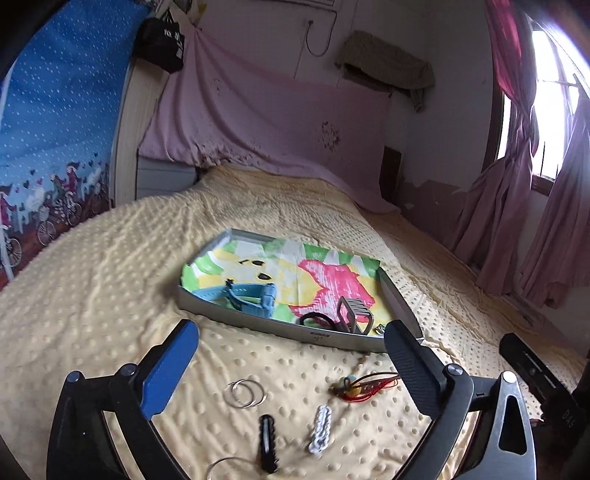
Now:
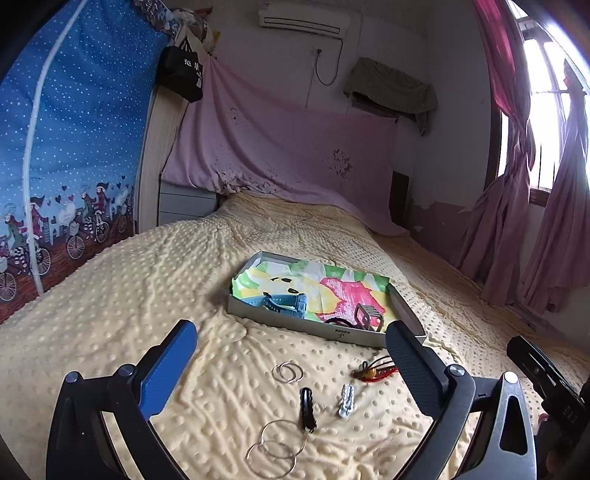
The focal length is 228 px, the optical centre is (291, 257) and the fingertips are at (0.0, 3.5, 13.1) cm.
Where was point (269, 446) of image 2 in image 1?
out of view
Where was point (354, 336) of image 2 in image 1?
[334, 339]
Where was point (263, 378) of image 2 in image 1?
[211, 402]
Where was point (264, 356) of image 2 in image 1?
[215, 370]
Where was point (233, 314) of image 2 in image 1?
[186, 310]
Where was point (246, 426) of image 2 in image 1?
[189, 464]
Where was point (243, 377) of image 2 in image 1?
[186, 400]
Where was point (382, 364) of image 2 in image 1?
[370, 376]
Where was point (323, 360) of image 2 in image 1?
[293, 373]
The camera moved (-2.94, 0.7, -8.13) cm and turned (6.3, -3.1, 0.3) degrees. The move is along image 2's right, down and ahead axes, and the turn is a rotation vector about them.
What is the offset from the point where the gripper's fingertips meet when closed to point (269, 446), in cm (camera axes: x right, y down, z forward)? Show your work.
Same point in image 1: out of view, so can't triangulate
Estimated depth ≈ 16.1 cm
Right of the camera ≈ -2.1 cm
Down from the camera ≈ 18.1 cm
Offset = (right, down, depth) - fingertips = (-2.1, 18.1, 16.1) - (0.0, 3.5, 13.1) = (-2.1, 14.6, 3.0) cm
Would the fingertips close on that exact spot? no
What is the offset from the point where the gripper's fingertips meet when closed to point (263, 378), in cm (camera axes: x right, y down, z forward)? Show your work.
Same point in image 1: (211, 402)
Lens distortion: too large to triangulate
Estimated depth ≈ 23.2 cm
Right of the camera ≈ -3.2 cm
Down from the camera ≈ 13.8 cm
Offset = (right, down, depth) - fingertips = (-3.2, 13.8, 23.2) - (0.0, 3.5, 13.1) = (-3.2, 10.3, 10.1) cm
Would the fingertips close on that exact spot? no
